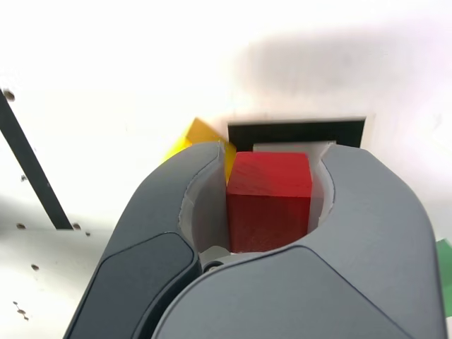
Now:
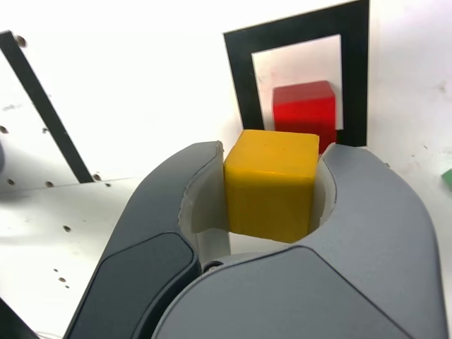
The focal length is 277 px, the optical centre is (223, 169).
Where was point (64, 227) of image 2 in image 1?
[32, 265]
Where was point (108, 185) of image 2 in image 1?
[88, 234]
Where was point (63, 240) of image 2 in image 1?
[29, 277]
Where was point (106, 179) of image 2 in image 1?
[87, 229]
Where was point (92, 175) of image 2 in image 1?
[72, 223]
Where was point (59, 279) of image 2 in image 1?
[18, 311]
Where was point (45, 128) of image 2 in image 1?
[24, 177]
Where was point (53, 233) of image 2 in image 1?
[19, 271]
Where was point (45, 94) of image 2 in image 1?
[29, 147]
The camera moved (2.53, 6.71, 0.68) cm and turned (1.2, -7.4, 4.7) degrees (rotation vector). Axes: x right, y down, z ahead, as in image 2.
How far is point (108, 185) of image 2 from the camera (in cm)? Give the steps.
Match in image 1: (88, 234)
Lens distortion: small
Without the rotation = (88, 234) rotated by (-1.2, 7.4, -4.7) degrees = (135, 246)
Parallax in y = 246 - 185 = 61 px
Pixels from centre = 246 - 169 = 77 px
Depth = (focal length * move down - pixels from centre * move ahead) / parallax = (277 * 6.71 - 77 * 0.68) / 61 = (1858.67 - 52.36) / 61 = 1806.31 / 61 = 29.6 cm
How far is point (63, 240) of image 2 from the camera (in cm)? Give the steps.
Match in image 1: (29, 277)
Lens distortion: small
Without the rotation = (29, 277) rotated by (-1.2, 7.4, -4.7) degrees = (86, 289)
Parallax in y = 289 - 240 = 49 px
Pixels from centre = 289 - 169 = 120 px
Depth = (focal length * move down - pixels from centre * move ahead) / parallax = (277 * 6.71 - 120 * 0.68) / 49 = (1858.67 - 81.6) / 49 = 1777.07 / 49 = 36.3 cm
